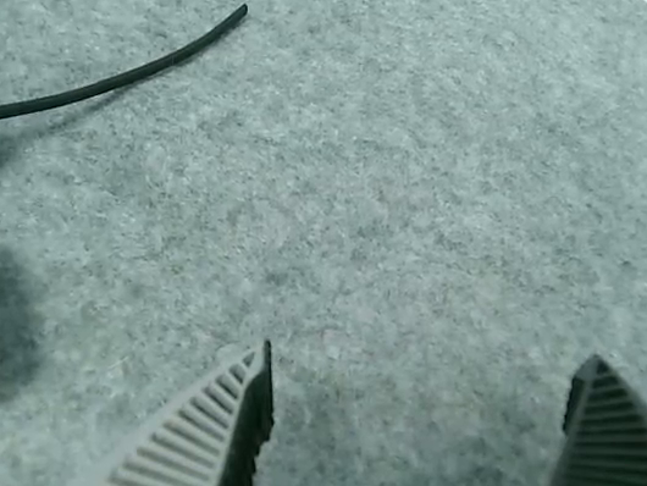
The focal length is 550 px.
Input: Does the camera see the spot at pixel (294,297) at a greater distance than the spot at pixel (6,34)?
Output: No.
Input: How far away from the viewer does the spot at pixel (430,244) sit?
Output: 18.3 centimeters from the camera.
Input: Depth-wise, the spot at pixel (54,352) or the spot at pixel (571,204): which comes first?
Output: I'd say the spot at pixel (54,352).
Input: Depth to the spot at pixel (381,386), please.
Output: I'd say 16.3 centimeters.
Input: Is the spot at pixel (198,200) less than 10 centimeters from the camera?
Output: No.
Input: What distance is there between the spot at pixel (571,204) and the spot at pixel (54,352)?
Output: About 18.3 centimeters, straight-line.
